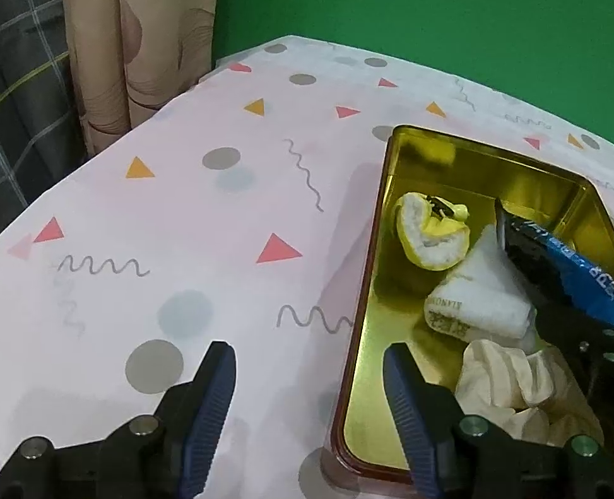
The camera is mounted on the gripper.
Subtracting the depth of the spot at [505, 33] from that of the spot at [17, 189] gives 92 mm.
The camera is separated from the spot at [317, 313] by 219 mm.
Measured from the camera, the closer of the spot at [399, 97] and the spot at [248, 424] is the spot at [248, 424].
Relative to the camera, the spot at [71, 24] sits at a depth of 351 mm.
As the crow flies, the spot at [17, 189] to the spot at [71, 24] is 304 mm.
